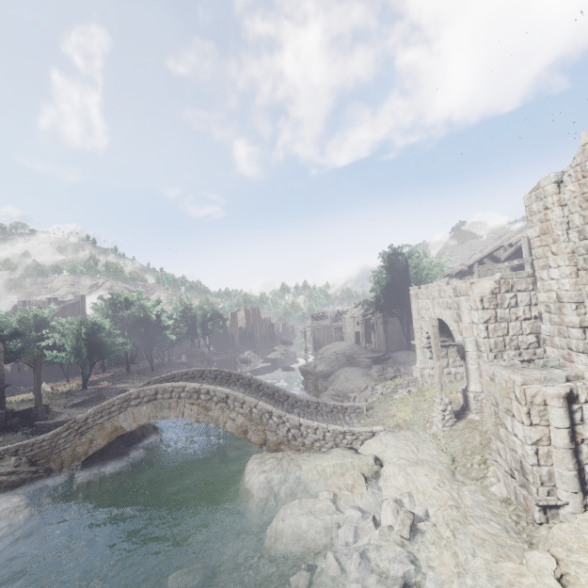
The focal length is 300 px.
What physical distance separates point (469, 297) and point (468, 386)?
415cm

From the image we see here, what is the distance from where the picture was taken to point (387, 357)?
3299 centimetres

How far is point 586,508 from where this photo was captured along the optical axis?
24.1ft

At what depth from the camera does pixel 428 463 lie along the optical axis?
11.2m

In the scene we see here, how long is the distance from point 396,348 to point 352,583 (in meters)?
37.6

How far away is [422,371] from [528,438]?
38.4 ft

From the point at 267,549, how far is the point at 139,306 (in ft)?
139

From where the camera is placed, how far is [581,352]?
28.2 feet

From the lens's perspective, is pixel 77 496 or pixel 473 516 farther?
pixel 77 496

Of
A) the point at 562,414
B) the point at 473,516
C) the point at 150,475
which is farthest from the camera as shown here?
the point at 150,475

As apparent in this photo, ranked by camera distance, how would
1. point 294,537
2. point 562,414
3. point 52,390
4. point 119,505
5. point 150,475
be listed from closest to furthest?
point 562,414, point 294,537, point 119,505, point 150,475, point 52,390

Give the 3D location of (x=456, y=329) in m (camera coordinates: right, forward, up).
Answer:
(8.13, 15.02, -1.80)

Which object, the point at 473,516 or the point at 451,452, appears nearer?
the point at 473,516

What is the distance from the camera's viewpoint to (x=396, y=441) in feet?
43.1

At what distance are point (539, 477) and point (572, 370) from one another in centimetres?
293

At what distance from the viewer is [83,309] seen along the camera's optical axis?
54.4 m

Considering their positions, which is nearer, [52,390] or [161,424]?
[161,424]

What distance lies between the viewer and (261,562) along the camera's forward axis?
934 centimetres

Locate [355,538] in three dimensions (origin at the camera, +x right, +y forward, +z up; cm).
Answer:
(180, 888, -723)

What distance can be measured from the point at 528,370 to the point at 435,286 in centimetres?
850

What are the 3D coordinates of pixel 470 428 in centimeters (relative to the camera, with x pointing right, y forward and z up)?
(717, 1220, -547)

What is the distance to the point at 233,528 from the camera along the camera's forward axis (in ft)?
36.7

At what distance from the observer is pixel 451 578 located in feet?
18.1
